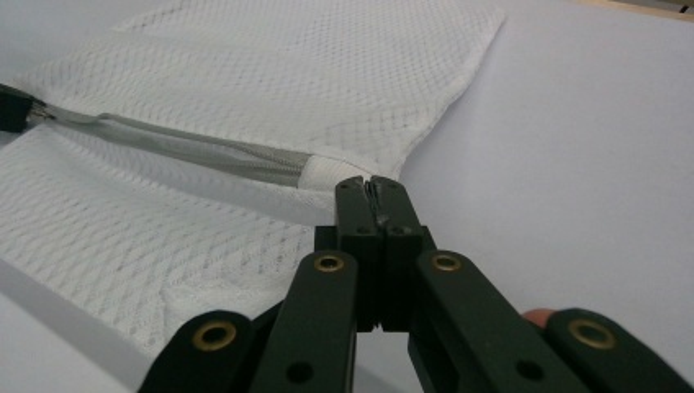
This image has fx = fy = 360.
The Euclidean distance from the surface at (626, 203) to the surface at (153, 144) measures 0.263m.
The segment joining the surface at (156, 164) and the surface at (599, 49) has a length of 0.331m.
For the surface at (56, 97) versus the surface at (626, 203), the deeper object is the surface at (56, 97).
